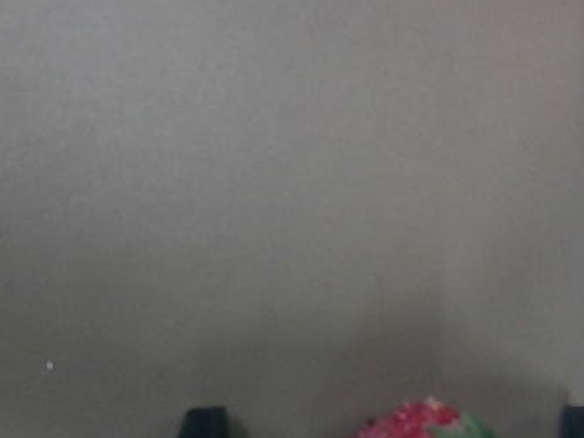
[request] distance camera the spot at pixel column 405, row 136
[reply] From where the picture was taken, the spot at pixel column 405, row 136 is about 13.4 centimeters away.
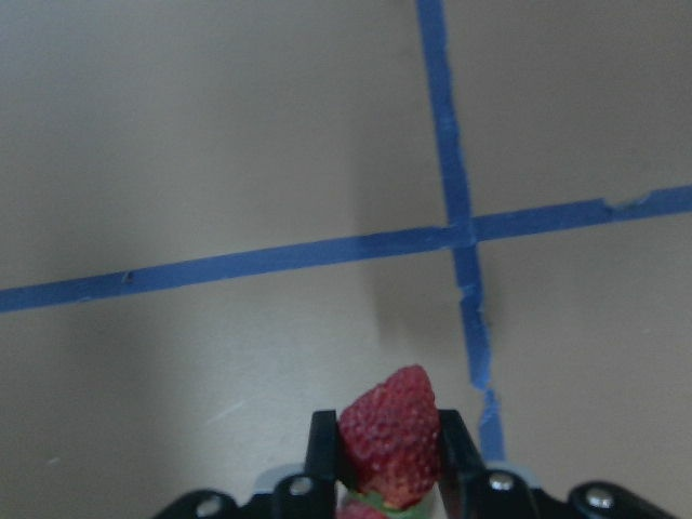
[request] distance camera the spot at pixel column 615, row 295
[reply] From where the picture was taken, the spot at pixel column 615, row 295 is about 19.0 centimeters away.
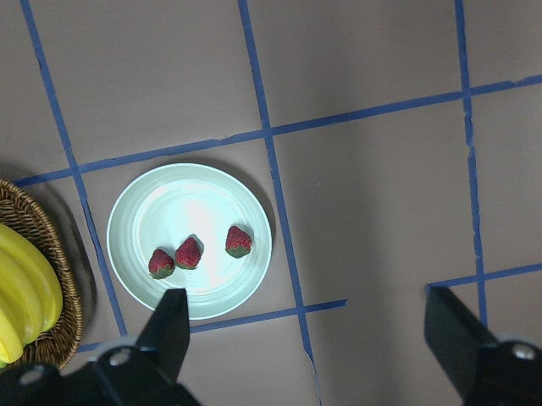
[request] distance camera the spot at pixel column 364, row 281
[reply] From where the picture was taken, the spot at pixel column 364, row 281 is about 51.3 centimeters away.
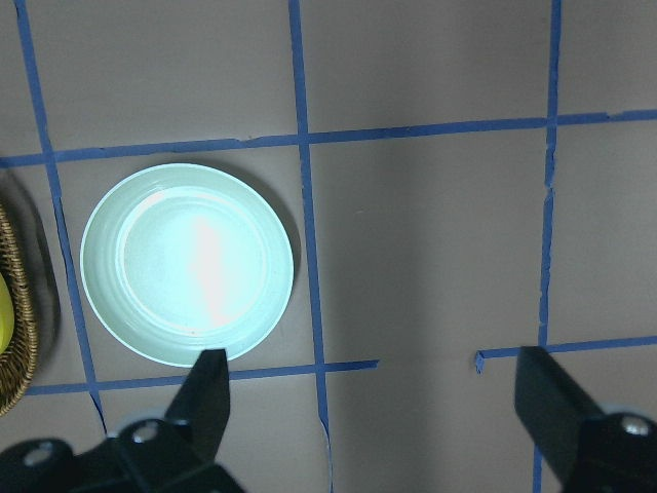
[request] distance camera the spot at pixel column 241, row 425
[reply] From where the picture was taken, the spot at pixel column 241, row 425 is about 51.6 centimeters away.
